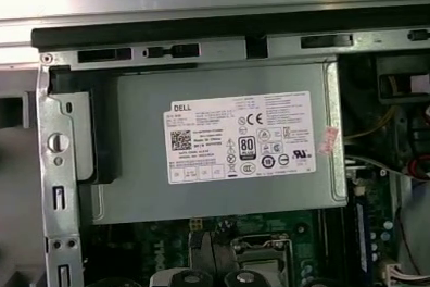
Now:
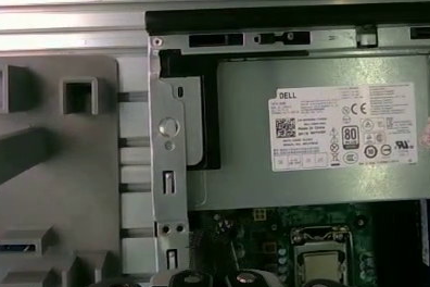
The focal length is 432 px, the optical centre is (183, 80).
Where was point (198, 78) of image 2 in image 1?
[86, 94]
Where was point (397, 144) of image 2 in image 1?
[295, 153]
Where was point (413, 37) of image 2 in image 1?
[303, 46]
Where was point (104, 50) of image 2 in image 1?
hidden
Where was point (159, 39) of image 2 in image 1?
[48, 56]
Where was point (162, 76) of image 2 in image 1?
[50, 92]
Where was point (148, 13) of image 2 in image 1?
[34, 30]
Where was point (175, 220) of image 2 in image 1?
[66, 235]
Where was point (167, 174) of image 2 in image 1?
[57, 190]
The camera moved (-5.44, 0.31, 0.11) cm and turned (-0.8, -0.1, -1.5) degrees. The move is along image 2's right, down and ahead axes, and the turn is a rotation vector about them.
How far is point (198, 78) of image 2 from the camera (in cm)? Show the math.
In image 1: (86, 94)
Lens distortion: small
Without the rotation = (86, 94) rotated by (0.8, 0.1, 1.5) degrees = (87, 85)
Shift in x = 87 - 198 = -111 px
Pixels from centre = 87 - 183 = -96 px
Depth = (focal length * move right - pixels from centre * move ahead) / shift = (432 * (-5.44) - (-96) * 0.11) / (-111) = (-2350.08 - (-10.56)) / (-111) = -2339.52 / (-111) = 21.1 cm
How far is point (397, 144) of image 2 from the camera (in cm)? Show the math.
In image 1: (295, 153)
Lens distortion: small
Without the rotation = (295, 153) rotated by (0.8, 0.1, 1.5) degrees = (294, 150)
Shift in x = 294 - 397 = -103 px
Pixels from centre = 294 - 183 = 111 px
Depth = (focal length * move right - pixels from centre * move ahead) / shift = (432 * (-5.44) - 111 * 0.11) / (-103) = (-2350.08 - 12.21) / (-103) = -2362.29 / (-103) = 22.9 cm
